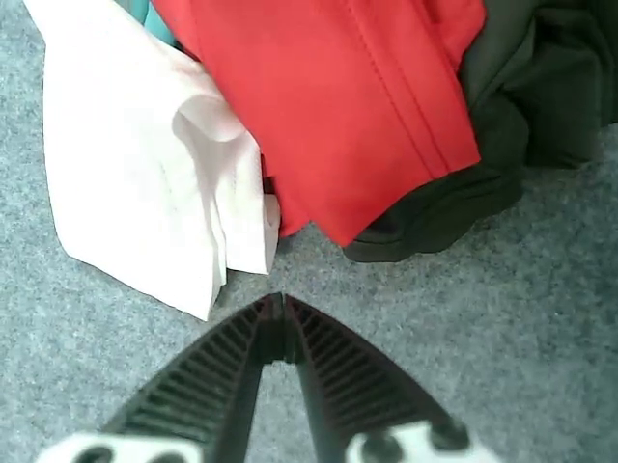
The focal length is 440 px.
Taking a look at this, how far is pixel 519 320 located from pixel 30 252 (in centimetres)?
22.2

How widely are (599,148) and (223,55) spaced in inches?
5.91

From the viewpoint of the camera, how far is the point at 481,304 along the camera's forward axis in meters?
0.188

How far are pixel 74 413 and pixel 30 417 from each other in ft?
0.084

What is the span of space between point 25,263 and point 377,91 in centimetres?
18.1

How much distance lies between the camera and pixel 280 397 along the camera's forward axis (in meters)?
0.201

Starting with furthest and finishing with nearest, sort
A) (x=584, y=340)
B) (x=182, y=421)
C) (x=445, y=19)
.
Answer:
(x=584, y=340)
(x=445, y=19)
(x=182, y=421)

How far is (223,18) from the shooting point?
12.5 centimetres

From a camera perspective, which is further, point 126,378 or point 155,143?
point 126,378

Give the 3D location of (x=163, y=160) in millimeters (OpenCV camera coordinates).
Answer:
(-43, -22, 140)

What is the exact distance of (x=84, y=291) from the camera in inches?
8.04

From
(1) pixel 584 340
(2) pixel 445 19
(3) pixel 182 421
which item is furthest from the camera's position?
(1) pixel 584 340

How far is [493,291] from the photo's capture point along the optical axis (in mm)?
187

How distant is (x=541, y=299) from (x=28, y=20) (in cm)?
25.0

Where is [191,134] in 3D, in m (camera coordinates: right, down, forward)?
(-0.035, -0.030, 0.141)

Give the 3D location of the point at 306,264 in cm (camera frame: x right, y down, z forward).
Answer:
(0.3, 1.6, 19.6)

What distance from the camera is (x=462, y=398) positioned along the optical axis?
0.625 ft

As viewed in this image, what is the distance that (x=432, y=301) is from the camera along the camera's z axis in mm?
191

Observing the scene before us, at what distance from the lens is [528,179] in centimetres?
18.2

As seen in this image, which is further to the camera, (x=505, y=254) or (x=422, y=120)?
(x=505, y=254)

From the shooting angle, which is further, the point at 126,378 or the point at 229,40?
the point at 126,378

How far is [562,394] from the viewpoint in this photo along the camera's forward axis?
18.5cm

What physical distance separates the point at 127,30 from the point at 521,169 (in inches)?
6.10
